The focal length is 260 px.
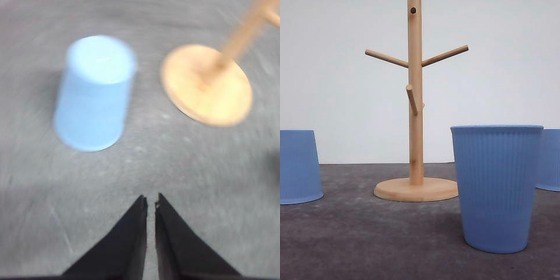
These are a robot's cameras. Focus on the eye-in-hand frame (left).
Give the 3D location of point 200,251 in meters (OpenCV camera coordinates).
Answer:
(0.018, 0.034, 0.080)

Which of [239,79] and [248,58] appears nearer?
[239,79]

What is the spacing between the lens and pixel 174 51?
44.2 centimetres

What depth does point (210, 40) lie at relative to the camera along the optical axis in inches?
18.93

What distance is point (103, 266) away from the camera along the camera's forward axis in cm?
7.3

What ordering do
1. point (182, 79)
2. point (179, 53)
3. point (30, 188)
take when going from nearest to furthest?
point (30, 188), point (182, 79), point (179, 53)

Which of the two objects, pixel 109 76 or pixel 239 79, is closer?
pixel 109 76

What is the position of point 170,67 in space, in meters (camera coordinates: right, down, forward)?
(0.047, -0.111, 0.405)

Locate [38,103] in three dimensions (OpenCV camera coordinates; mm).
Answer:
(-126, -46, 335)

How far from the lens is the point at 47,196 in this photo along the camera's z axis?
11.23 inches

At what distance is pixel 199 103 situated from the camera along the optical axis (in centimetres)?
38.6

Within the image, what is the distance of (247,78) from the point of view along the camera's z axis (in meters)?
0.459

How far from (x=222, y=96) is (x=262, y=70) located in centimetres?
13.7

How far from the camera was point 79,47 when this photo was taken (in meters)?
0.246

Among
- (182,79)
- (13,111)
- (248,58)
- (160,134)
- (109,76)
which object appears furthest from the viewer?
(248,58)

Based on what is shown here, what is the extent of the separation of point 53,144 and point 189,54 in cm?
26.1

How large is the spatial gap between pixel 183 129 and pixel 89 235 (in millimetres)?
186

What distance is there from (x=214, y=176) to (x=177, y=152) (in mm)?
58

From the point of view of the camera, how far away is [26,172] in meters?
0.292

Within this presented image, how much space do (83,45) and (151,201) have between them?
7.23 inches

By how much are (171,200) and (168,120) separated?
114mm

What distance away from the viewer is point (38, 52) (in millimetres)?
370

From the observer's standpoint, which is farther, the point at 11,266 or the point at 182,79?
the point at 182,79
